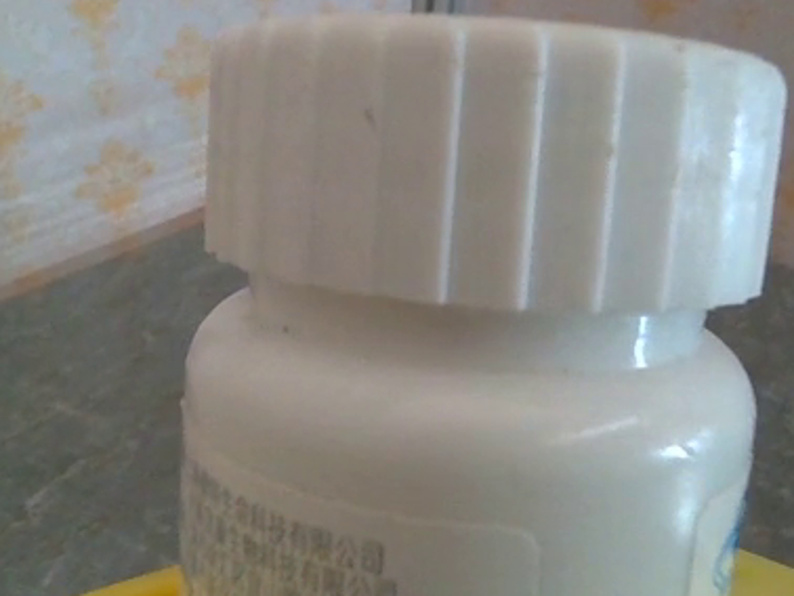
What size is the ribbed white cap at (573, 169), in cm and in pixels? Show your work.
Real size ~ 3.7 cm
Edges: (210, 140), (773, 185)
Apparent size = sqrt((773 - 210)**2 + (185 - 140)**2) = 565 px
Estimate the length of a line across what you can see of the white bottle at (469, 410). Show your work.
Real size ~ 3.8 cm
Edges: (188, 386), (751, 434)
Apparent size = sqrt((751 - 188)**2 + (434 - 386)**2) = 565 px
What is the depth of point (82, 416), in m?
0.387
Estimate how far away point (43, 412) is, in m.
0.388
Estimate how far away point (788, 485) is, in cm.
38.8
